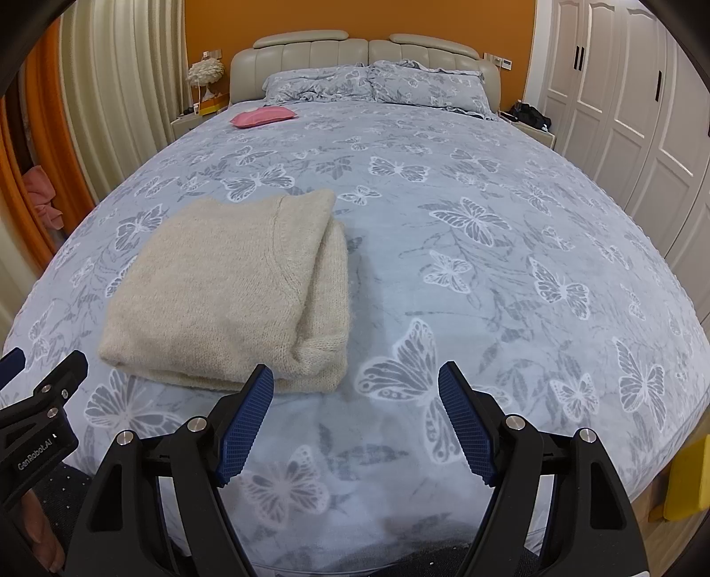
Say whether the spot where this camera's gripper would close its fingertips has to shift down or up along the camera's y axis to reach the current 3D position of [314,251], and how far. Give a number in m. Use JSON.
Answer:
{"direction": "up", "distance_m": 0.077}

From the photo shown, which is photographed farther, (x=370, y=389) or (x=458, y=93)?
(x=458, y=93)

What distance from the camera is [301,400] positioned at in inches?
8.46

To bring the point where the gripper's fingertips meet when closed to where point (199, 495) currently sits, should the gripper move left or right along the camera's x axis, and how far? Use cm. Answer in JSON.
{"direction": "left", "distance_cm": 3.8}

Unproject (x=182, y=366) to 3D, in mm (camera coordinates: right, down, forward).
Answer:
(-138, 54, 182)

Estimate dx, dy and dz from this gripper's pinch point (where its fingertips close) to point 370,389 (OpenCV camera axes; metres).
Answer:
(0.010, 0.040, 0.094)

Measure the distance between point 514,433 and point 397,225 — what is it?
344 millimetres

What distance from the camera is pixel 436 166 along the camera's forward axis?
0.550 metres

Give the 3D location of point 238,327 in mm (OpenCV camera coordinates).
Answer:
(-84, 20, 181)

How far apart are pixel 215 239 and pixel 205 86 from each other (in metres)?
2.210

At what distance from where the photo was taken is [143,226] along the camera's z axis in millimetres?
386

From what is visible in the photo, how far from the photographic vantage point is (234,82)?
1256 millimetres

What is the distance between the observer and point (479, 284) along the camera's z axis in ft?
1.002

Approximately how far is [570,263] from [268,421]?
473 mm

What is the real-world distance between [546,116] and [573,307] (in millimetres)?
2355

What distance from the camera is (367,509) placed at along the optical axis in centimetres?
15.3

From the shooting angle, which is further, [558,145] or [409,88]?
[558,145]

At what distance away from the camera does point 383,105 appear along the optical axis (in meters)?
1.067

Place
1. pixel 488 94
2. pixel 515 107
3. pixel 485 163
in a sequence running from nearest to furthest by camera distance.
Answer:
pixel 485 163 < pixel 488 94 < pixel 515 107

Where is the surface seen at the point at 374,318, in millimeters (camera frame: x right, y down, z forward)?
(18, 19, 270)

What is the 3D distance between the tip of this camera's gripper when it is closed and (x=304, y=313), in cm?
8.6

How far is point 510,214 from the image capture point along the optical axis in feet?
1.409

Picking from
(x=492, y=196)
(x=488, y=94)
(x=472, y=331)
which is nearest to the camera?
(x=472, y=331)

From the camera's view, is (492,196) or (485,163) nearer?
(492,196)

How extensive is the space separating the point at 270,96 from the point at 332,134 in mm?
877

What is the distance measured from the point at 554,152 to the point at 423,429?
1.337m

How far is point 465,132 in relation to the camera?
845 millimetres
